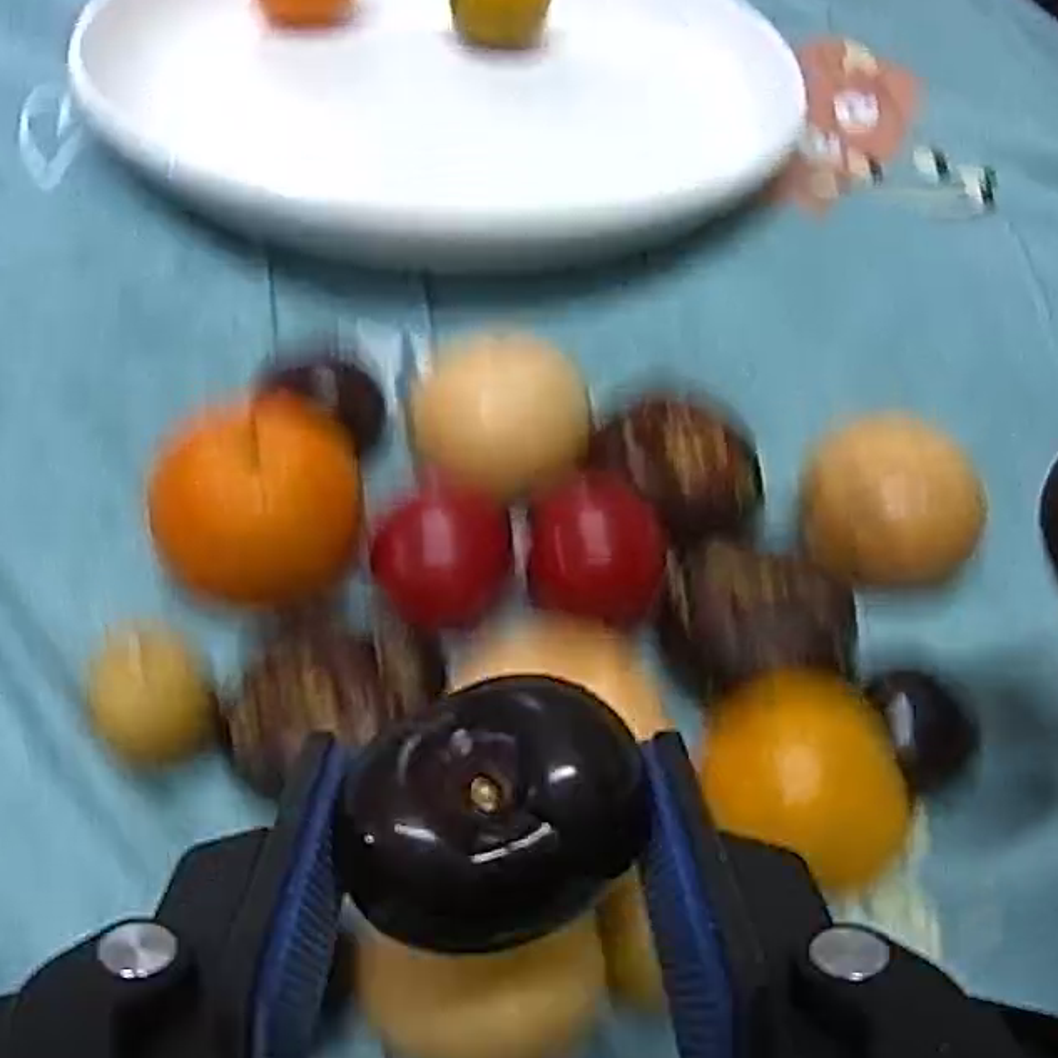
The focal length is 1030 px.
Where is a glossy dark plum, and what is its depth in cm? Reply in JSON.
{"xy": [490, 836], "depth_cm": 10.0}
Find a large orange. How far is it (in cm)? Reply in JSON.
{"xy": [256, 507], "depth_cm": 19.4}
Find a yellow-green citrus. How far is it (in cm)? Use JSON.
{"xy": [498, 0], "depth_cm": 35.3}
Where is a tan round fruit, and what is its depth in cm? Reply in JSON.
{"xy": [891, 498], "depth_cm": 21.6}
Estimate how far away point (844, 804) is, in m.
0.165
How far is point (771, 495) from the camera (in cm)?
24.7
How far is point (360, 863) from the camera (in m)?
0.101
